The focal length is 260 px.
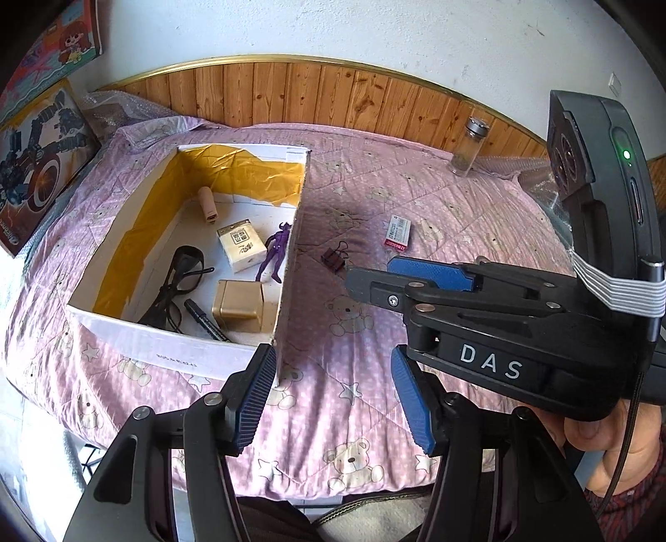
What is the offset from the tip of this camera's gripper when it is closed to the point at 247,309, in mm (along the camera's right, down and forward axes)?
(-92, -6, 135)

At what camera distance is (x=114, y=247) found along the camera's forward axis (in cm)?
22.4

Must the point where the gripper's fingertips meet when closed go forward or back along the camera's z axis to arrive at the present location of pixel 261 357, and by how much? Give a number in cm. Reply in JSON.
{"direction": "back", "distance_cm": 2.6}

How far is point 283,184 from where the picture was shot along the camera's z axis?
39.6 centimetres

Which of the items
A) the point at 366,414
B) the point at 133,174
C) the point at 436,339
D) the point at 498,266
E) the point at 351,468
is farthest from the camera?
the point at 133,174

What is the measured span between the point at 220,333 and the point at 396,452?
24.7 centimetres

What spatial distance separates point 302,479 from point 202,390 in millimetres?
148

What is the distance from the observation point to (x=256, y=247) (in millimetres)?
340

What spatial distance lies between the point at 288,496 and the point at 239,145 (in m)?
0.46

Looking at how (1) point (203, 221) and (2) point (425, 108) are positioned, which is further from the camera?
(2) point (425, 108)

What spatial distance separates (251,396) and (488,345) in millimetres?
80

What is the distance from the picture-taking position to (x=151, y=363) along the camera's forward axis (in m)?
0.24

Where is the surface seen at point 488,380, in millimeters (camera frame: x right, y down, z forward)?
(46, 29, 62)

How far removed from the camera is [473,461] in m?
0.05

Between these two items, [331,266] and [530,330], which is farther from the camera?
[331,266]

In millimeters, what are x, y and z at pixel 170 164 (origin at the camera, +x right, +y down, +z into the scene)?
(-258, -187, 316)

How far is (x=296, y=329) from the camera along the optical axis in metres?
0.31

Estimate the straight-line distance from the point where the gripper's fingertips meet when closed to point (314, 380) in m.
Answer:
0.16

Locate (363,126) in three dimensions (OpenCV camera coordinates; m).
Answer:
(0.090, -0.463, 0.656)

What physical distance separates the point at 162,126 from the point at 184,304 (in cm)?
62.5

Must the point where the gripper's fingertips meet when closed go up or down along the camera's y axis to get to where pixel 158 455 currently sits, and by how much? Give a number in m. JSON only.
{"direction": "down", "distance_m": 0.019}

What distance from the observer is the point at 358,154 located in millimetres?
603

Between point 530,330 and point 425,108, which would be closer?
point 530,330

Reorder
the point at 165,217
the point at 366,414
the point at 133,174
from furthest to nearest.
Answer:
the point at 133,174 → the point at 165,217 → the point at 366,414

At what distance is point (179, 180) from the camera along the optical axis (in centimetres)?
35.4

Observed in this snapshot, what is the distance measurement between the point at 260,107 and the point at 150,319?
0.64 m

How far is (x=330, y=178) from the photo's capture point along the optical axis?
512mm
